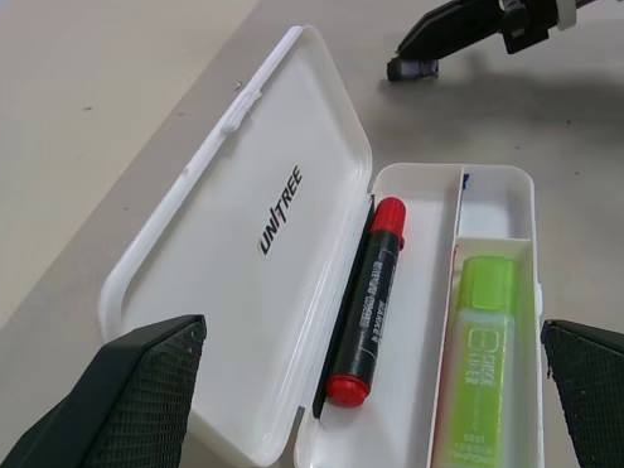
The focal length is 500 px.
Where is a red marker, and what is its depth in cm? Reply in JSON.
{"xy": [347, 386], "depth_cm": 18.8}
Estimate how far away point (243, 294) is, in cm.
17.7
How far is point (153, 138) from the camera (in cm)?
37.8
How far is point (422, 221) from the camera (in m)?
0.267
